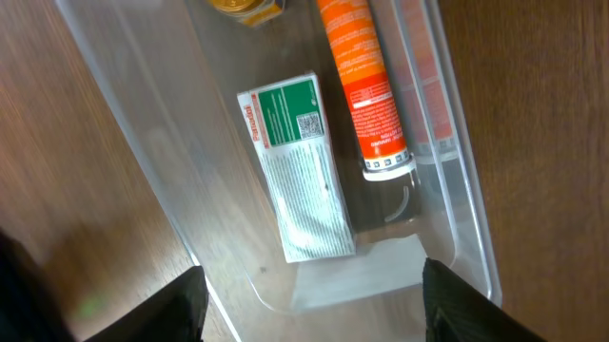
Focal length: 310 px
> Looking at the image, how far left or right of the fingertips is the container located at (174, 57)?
9.3 cm to the left
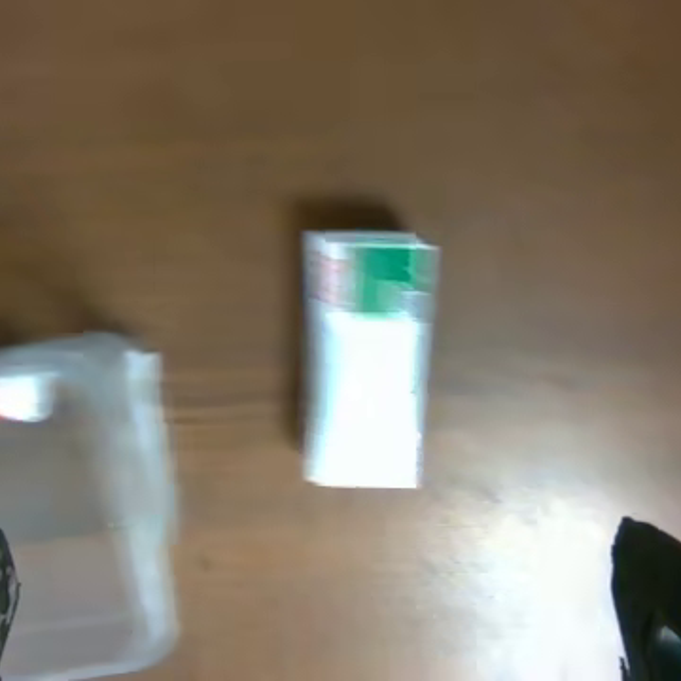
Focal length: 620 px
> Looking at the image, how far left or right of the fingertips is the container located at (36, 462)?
13.7 cm to the left
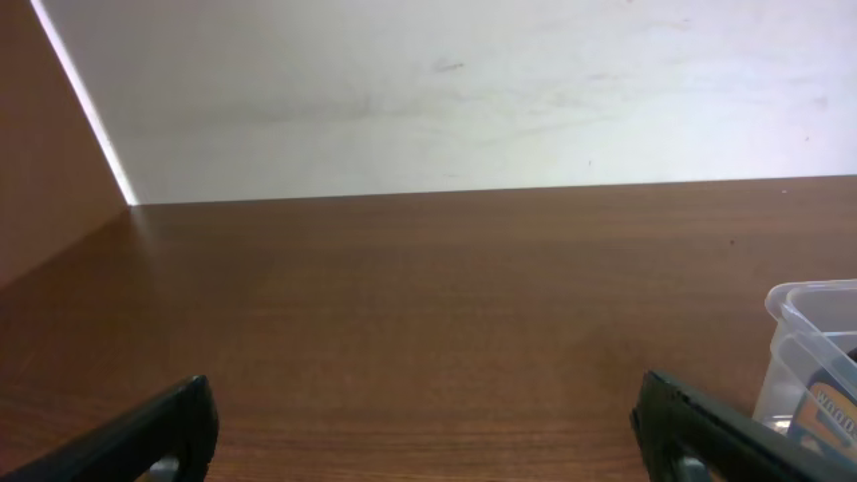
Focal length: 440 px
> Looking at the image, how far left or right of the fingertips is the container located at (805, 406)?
18.5 cm to the right
